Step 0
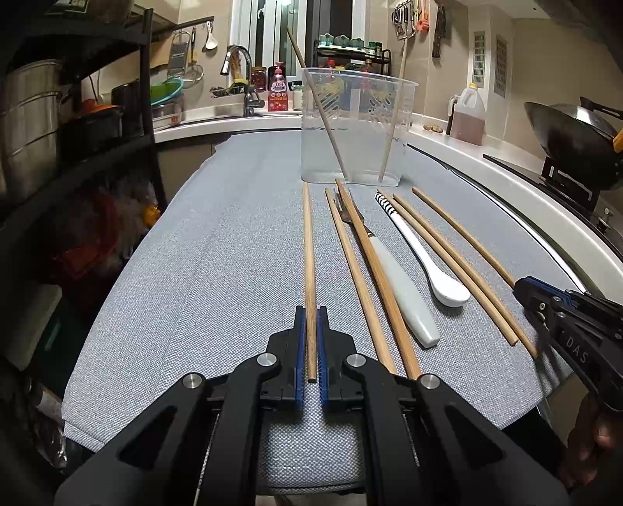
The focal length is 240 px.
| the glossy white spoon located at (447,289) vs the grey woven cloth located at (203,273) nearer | The glossy white spoon |
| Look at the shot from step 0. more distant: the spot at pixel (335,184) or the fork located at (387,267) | The spot at pixel (335,184) |
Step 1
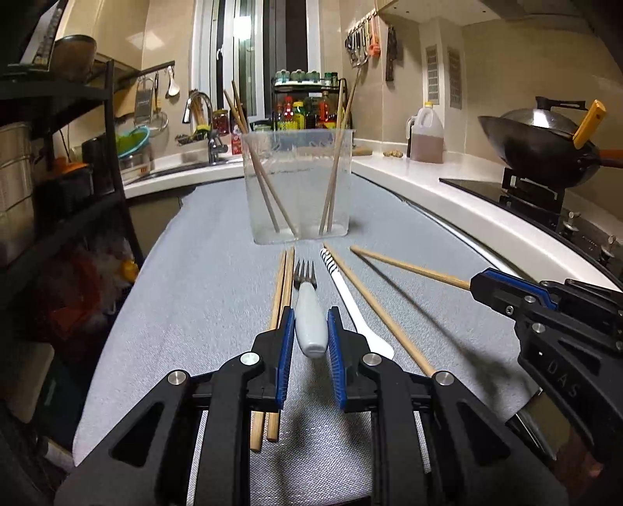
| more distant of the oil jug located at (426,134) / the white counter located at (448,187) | The oil jug |
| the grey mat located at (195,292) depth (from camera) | 9.3 inches |
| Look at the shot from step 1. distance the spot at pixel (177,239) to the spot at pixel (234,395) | 14.3 inches |
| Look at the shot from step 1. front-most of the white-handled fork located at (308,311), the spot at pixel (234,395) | The spot at pixel (234,395) |
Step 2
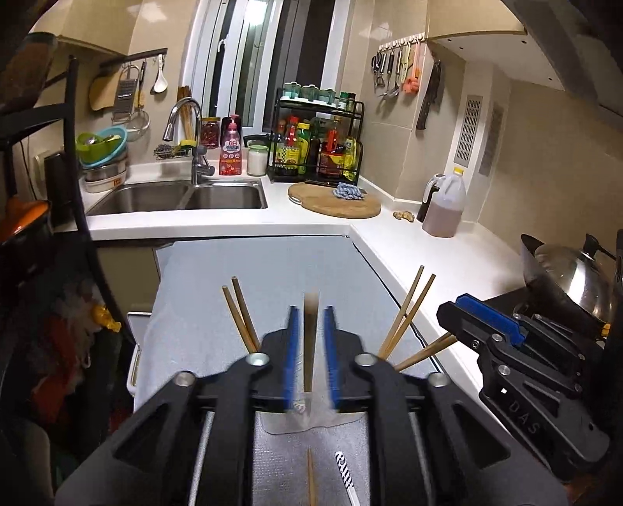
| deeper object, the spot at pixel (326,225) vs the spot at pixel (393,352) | The spot at pixel (326,225) |
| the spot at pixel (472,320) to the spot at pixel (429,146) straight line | 32.5 inches |
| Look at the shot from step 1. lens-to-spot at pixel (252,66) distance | 41.7 inches |
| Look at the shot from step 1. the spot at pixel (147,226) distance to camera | 28.6 inches |
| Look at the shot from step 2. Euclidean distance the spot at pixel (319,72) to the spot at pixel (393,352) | 49.1 inches |
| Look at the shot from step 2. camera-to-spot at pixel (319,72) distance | 37.9 inches |
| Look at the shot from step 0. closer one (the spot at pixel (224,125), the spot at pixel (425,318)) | The spot at pixel (425,318) |
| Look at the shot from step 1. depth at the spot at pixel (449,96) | 28.0 inches |
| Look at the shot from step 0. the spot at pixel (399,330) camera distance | 4.6 inches |
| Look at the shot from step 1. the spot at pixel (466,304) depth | 8.0 inches |
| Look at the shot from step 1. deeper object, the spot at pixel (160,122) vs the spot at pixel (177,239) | The spot at pixel (160,122) |
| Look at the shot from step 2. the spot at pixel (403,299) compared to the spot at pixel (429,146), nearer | The spot at pixel (403,299) |
